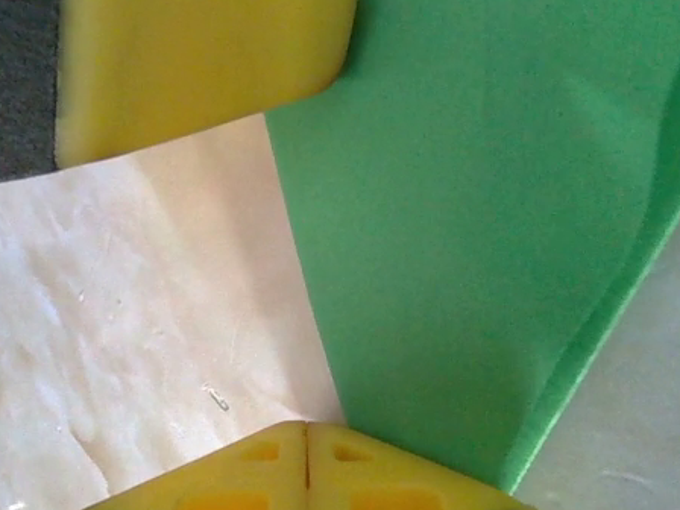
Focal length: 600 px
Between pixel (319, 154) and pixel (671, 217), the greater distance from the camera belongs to pixel (319, 154).
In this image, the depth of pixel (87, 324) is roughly 14.1 centimeters.
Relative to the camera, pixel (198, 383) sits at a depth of 11.6 centimeters.
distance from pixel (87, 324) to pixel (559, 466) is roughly 11.0 centimeters
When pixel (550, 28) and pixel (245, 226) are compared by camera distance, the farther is pixel (245, 226).
